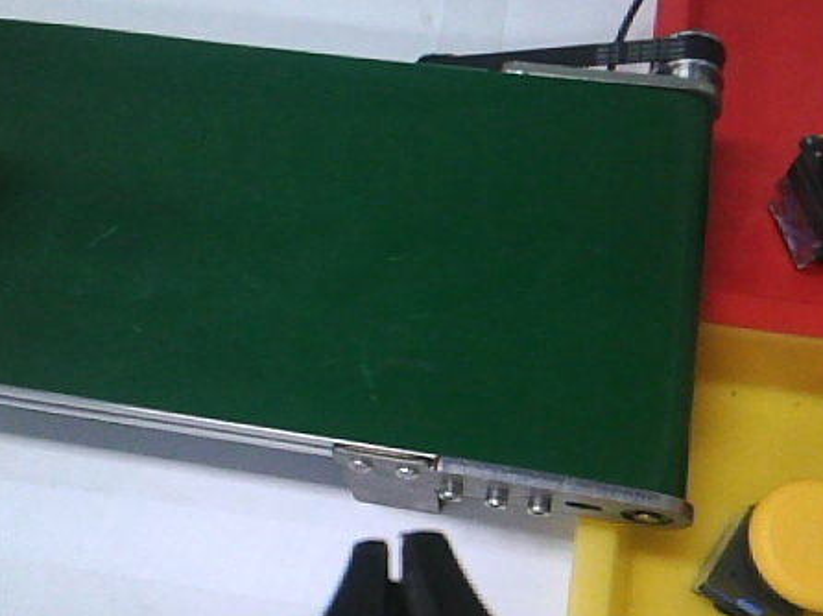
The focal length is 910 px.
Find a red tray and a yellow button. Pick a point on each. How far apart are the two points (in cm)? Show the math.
Red tray: pixel (811, 13), depth ≈ 41.7 cm
Yellow button: pixel (818, 543), depth ≈ 26.2 cm
Gap across the image ≈ 22.1 cm
Depth gap = 41.7 - 26.2 = 15.5 cm
Straight-line distance = √(gap across the image² + depth gap²) = √(22.1² + 15.5²) = 27.0 cm
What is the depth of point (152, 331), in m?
0.310
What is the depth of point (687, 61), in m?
0.333
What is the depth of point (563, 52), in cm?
34.9
